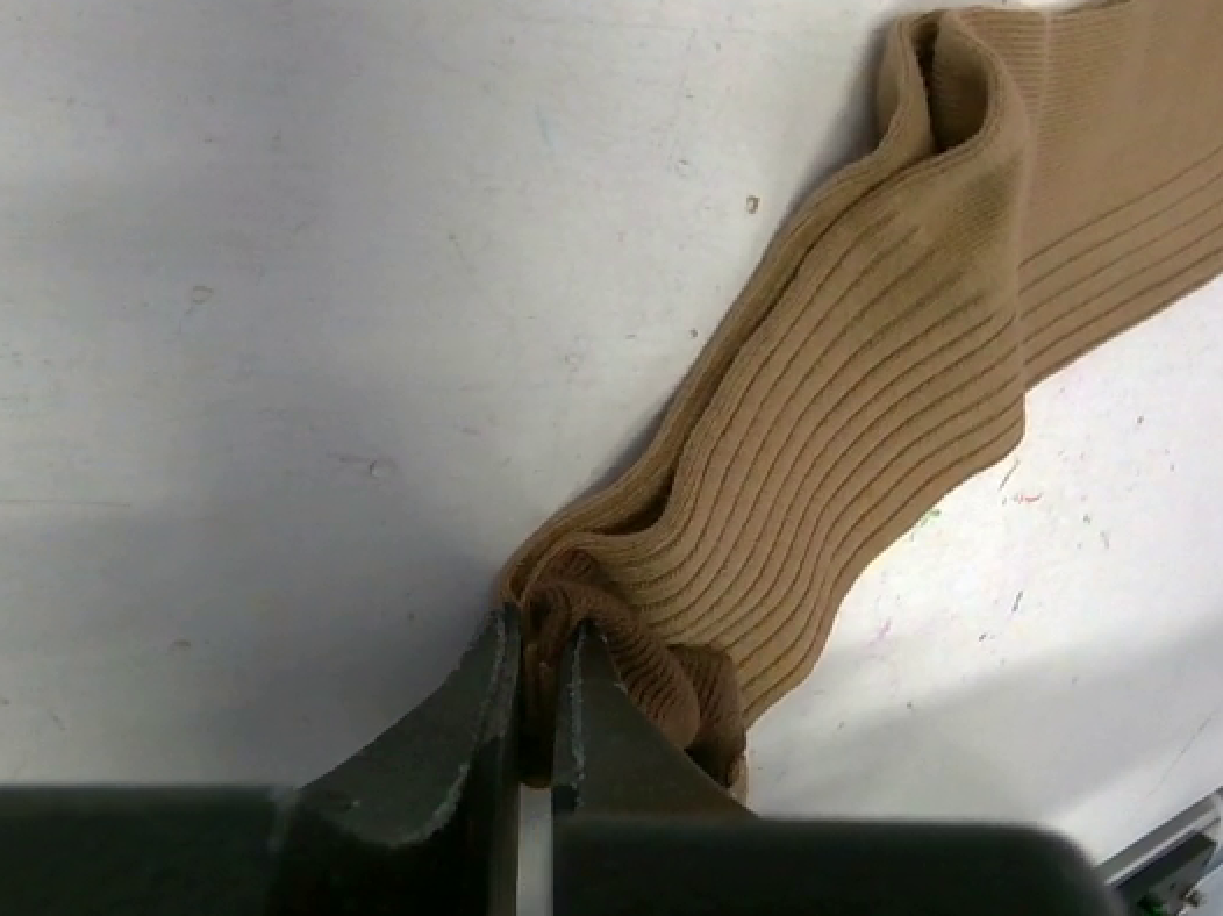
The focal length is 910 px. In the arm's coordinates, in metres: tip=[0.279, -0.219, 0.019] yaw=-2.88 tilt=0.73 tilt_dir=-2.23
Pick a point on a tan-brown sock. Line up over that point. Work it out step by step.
Tan-brown sock: at (1073, 163)
Spot straight below the gripper: (522, 613)
Offset right in the image: about 0.129 m
Offset up in the image: about 0.067 m
Image right, in the arm's axes = (cos(yaw), sin(yaw)) = (cos(-2.88), sin(-2.88)) = (-0.966, -0.259)
Image up, in the arm's axes = (-sin(yaw), cos(yaw)) = (0.259, -0.966)
Move = offset right * image right + offset up * image up = 0.129 * (-0.966, -0.259) + 0.067 * (0.259, -0.966) = (-0.107, -0.098) m
New position = tip + move = (0.279, -0.219) + (-0.107, -0.098) = (0.172, -0.317) m
Length of the move = sqrt((-0.107)^2 + (-0.098)^2) = 0.145 m
Already lined up (within 0.02 m)? 0.145 >= 0.02, so no
